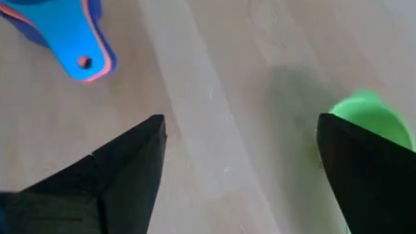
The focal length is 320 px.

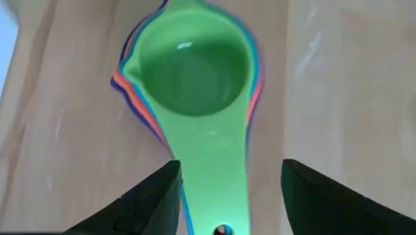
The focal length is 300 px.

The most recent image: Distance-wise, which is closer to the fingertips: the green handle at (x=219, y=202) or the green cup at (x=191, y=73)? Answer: the green handle
